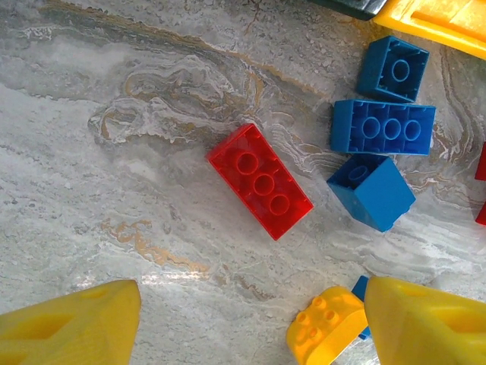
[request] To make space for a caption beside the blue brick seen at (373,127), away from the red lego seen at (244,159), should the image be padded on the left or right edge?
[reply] Right
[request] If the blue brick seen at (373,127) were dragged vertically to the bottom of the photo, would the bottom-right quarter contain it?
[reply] Yes
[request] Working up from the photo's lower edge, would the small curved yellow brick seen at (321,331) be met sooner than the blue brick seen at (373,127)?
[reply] Yes
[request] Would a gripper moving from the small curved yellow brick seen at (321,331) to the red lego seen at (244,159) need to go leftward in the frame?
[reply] Yes
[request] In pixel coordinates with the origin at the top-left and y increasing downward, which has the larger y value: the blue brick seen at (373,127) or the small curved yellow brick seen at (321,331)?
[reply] The small curved yellow brick
